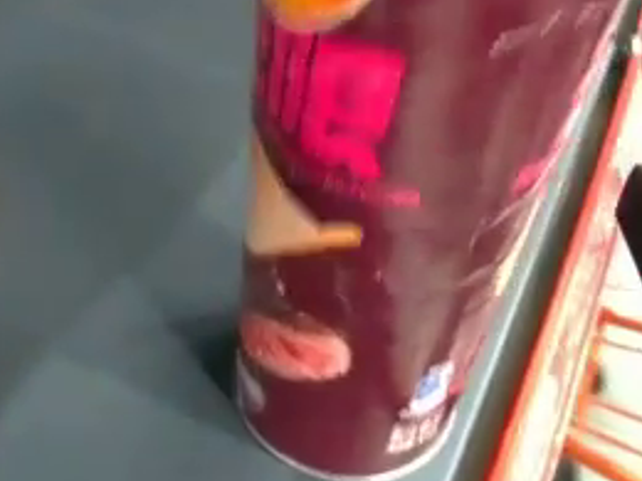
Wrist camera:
Q1. How much distance lies between the point at (393, 82) and the point at (344, 208), point to point? I need it in cm. Roughly is fine.
A1. 3 centimetres

Q2. How much distance lies between the point at (346, 440) and the point at (346, 11), point to point? I need it in cm. Roughly is fine.
A2. 12 centimetres

Q3. How much distance lies between the point at (359, 309) and the point at (433, 156), point to point? I need it in cm. Roughly is fine.
A3. 4 centimetres

Q4. How far is the point at (460, 314) beyond the point at (346, 11) as seen from the camera? I need it in cm. Roughly is fine.
A4. 5 centimetres

Q5. Find the depth of the point at (433, 156). I need it in cm. Roughly is fine.
A5. 14 centimetres

Q6. What's the range from the camera to the point at (346, 440)? I need it in cm. Roughly is fine.
A6. 20 centimetres

Q7. From where the camera stands, is the point at (359, 309) or the point at (393, 82) closer?
A7. the point at (393, 82)

